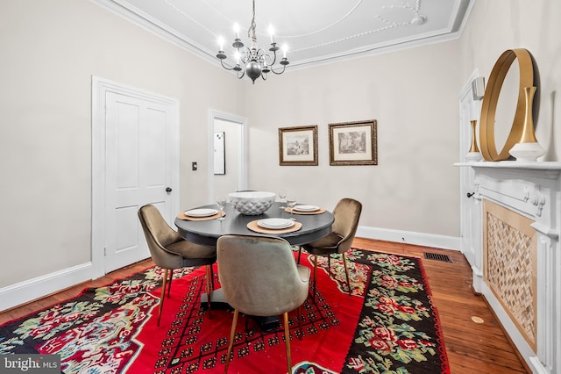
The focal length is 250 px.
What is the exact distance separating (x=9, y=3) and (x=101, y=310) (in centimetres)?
264

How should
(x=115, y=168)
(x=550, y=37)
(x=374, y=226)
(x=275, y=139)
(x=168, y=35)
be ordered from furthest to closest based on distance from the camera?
(x=275, y=139) → (x=374, y=226) → (x=168, y=35) → (x=115, y=168) → (x=550, y=37)

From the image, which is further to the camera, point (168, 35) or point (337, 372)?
point (168, 35)

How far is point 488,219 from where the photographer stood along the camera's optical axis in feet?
6.89

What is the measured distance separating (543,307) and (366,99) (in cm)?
341

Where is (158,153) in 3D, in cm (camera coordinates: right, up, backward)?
(-164, 45, -339)

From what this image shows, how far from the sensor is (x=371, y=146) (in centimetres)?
402

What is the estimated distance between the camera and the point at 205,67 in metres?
4.09

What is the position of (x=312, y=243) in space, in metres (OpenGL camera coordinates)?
(0.27, -0.48, -2.16)

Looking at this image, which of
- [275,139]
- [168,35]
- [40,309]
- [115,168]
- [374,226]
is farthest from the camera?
[275,139]

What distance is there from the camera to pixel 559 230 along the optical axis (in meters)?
1.14

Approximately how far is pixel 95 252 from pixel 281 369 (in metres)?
2.39

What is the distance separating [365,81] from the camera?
403 cm

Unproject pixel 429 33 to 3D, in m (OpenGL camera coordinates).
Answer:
(2.07, 2.12, -3.50)

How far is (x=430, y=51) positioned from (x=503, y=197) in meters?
2.80

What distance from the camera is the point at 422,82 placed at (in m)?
3.66

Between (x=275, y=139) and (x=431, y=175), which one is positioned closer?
(x=431, y=175)

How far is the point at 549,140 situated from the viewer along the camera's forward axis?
53.6 inches

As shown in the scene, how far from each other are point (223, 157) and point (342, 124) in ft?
9.60

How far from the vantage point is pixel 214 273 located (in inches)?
111

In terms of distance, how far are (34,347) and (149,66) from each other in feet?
9.99

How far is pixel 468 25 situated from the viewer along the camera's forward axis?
2.98m

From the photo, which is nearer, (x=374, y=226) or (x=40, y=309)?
(x=40, y=309)
